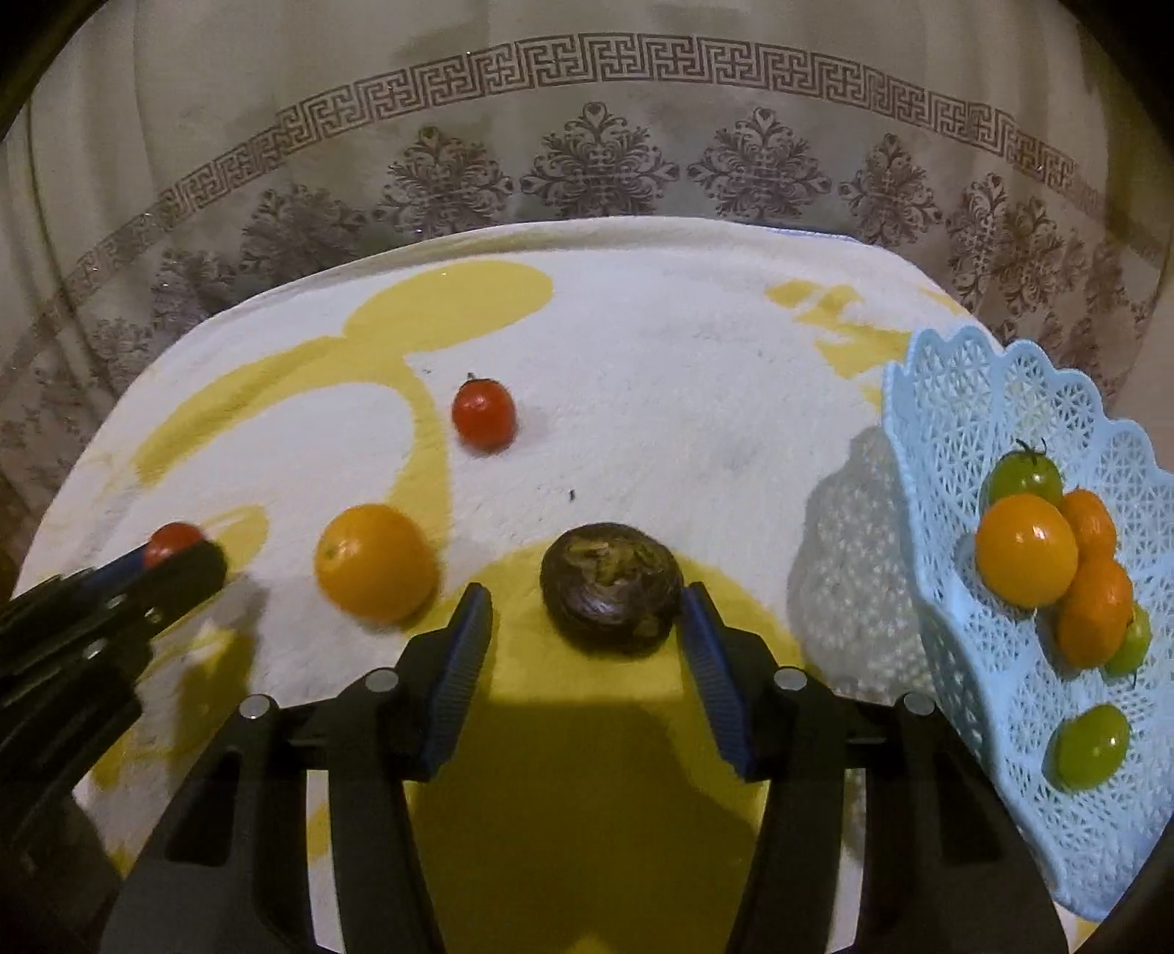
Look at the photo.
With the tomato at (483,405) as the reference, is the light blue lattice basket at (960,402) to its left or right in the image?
right
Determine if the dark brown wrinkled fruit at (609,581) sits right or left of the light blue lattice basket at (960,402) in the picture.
left
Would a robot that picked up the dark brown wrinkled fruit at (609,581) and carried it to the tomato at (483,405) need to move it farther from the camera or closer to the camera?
farther
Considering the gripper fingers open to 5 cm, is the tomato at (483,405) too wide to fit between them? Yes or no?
no
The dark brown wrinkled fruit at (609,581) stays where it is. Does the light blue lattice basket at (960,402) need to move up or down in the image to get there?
down
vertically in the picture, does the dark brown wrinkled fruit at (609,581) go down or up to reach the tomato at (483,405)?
up
